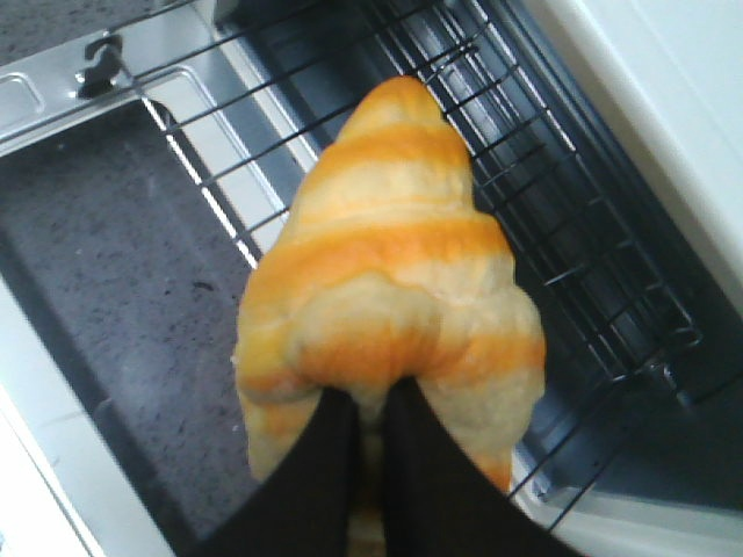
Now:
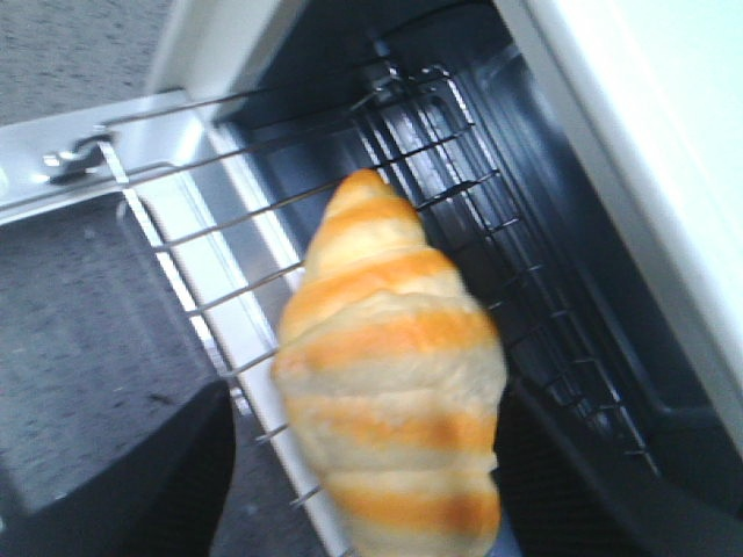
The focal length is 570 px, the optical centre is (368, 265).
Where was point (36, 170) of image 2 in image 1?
[68, 86]
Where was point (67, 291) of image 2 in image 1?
[114, 198]
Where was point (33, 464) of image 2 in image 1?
[100, 343]
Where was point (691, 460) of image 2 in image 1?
hidden
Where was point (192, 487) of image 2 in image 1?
on the gripper
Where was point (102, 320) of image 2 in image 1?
[147, 222]
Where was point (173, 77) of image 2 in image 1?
out of view
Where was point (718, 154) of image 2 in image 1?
out of view
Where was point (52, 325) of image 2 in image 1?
[105, 228]
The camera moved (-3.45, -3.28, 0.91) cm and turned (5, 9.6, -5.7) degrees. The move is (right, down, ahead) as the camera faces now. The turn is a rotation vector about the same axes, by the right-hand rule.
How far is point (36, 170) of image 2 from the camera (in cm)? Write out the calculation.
Same point in image 1: (68, 86)
Lens distortion: small
With the camera's turn undone = (68, 86) rotated by (-5, -9.6, 5.7) degrees = (-37, 87)
Parallax in y = 87 - 170 = -83 px
Pixels from centre = 87 - 265 = -178 px
Depth = (focal length × move down - pixels from centre × move ahead) / parallax = (570 × (-3.28) - (-178) × 0.91) / (-83) = (-1869.6 - (-161.98)) / (-83) = -1707.62 / (-83) = 20.6 cm
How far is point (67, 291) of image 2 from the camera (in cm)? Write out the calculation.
Same point in image 1: (114, 198)
Lens distortion: small
With the camera's turn undone = (114, 198) rotated by (-5, -9.6, 5.7) degrees = (-1, 212)
Parallax in y = 212 - 291 = -79 px
Pixels from centre = 212 - 265 = -53 px
Depth = (focal length × move down - pixels from centre × move ahead) / parallax = (570 × (-3.28) - (-53) × 0.91) / (-79) = (-1869.6 - (-48.23)) / (-79) = -1821.37 / (-79) = 23.1 cm
